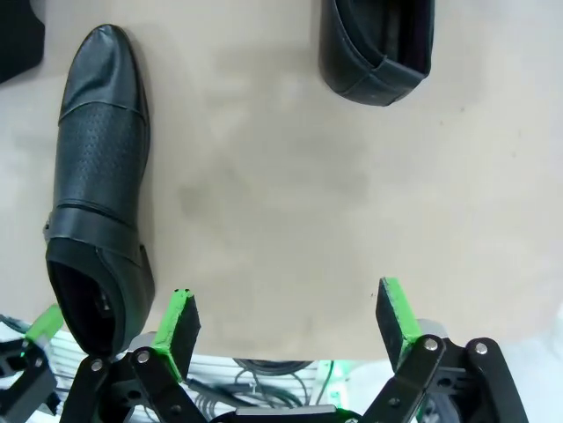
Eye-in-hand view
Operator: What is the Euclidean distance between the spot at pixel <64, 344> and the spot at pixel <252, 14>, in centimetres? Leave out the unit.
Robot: 68.0
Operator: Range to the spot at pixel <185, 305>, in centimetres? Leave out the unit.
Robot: 12.1
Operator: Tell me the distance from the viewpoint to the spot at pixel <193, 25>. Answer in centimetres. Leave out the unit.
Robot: 21.2
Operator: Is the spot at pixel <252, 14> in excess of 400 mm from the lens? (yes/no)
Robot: no
